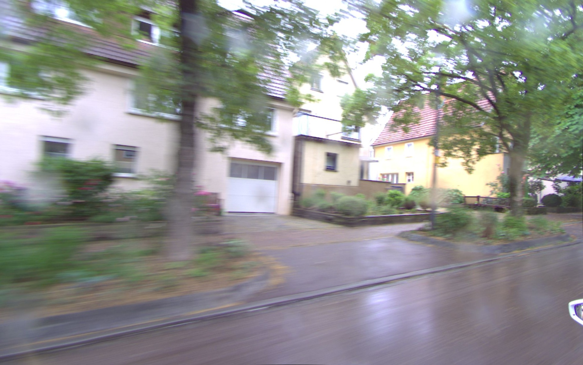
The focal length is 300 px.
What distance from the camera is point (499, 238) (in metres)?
7.87

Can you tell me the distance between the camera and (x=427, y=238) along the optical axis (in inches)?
313

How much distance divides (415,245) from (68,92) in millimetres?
9980

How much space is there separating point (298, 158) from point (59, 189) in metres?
9.21

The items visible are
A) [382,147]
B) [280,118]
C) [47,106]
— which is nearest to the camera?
[47,106]

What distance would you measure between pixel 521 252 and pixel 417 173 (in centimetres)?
1959

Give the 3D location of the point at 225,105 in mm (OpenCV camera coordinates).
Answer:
(-976, -1087, 4259)

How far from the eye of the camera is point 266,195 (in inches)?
538

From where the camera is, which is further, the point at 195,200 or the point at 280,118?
the point at 280,118

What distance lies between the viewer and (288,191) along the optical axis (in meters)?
13.9

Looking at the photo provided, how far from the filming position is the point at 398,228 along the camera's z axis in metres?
9.90

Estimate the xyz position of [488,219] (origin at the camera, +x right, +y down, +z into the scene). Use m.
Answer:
(5.22, 0.89, 8.01)

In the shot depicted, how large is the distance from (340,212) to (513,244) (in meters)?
5.67

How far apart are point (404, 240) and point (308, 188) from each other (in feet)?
22.7

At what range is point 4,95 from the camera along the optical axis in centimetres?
770

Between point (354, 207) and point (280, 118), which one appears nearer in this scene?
point (354, 207)

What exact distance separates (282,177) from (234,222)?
175 inches

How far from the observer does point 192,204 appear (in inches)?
193

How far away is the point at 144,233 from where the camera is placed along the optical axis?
7185 millimetres

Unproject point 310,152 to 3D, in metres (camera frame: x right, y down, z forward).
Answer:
(0.82, -1.49, 14.44)

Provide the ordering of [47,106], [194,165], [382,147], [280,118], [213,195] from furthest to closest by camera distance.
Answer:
[382,147]
[280,118]
[213,195]
[47,106]
[194,165]

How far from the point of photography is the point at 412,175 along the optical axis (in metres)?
26.5
